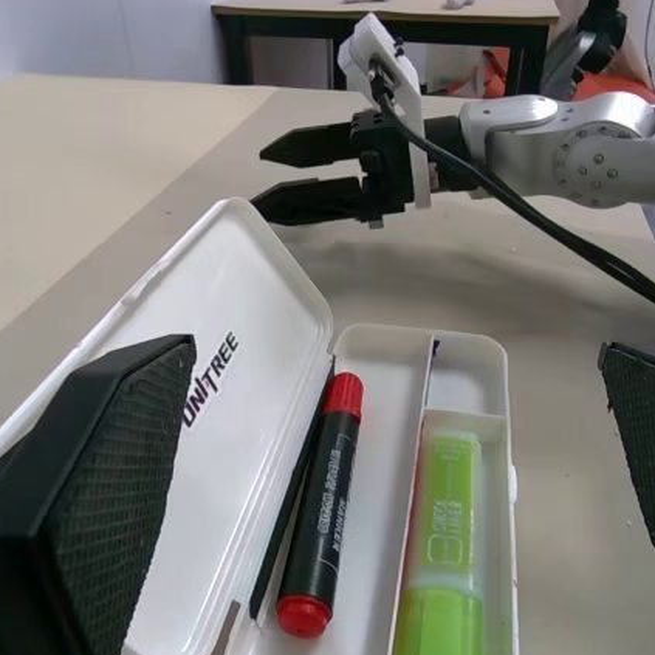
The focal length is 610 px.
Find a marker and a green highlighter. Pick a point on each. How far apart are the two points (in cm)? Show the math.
Marker: pixel (305, 600), depth ≈ 18.9 cm
Green highlighter: pixel (440, 623), depth ≈ 18.7 cm
Offset in the image plane ≈ 4.2 cm
Depth offset = 18.9 - 18.7 = 0.2 cm
Straight-line distance = sqrt(offset in the image plane^2 + depth offset^2) = sqrt(4.2^2 + 0.2^2) = 4.2 cm
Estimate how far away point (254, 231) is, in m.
0.270
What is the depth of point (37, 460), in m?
0.062
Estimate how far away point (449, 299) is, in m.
0.340
